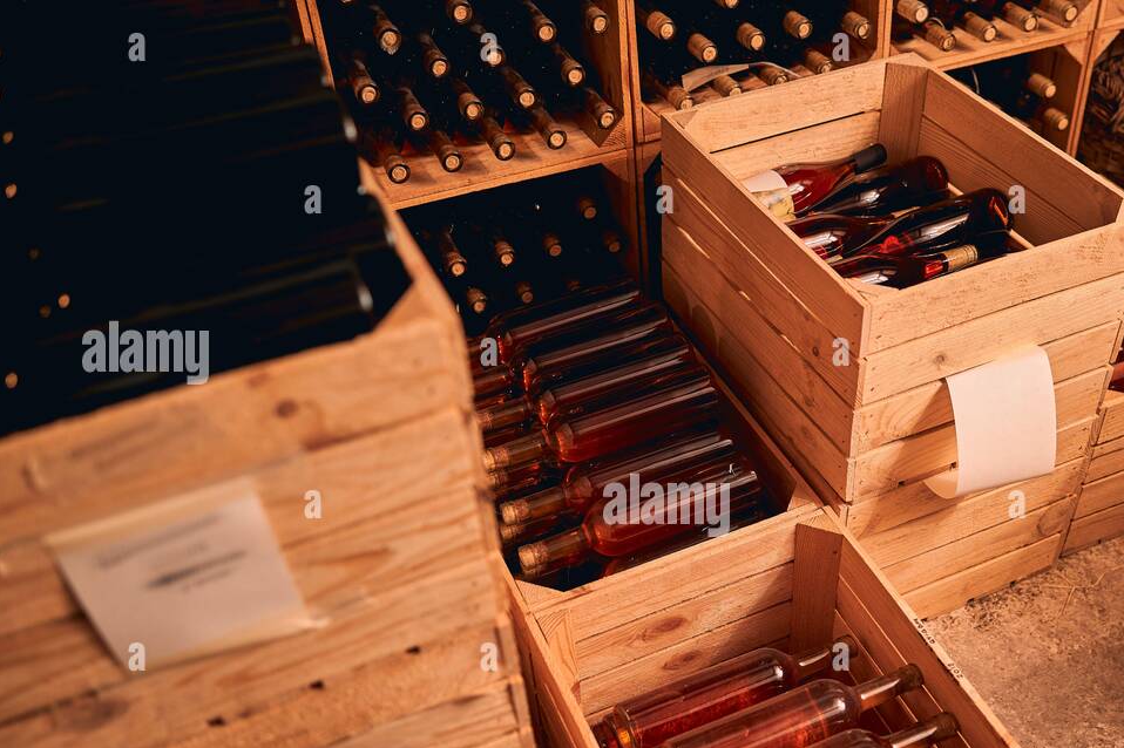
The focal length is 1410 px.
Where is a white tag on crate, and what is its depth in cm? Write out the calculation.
Location: (183, 577)
Edge pixels: (65, 573), (293, 579)
Apparent size = √((293 − 65)² + (579 − 573)²) = 228 px
True size ≈ 16.0 cm
Distance = focal length × true size / apparent size = 1410 × 16.0 / 228 = 98.9 cm
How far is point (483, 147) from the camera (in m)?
1.86
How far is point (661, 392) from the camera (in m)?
1.72
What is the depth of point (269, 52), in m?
1.06
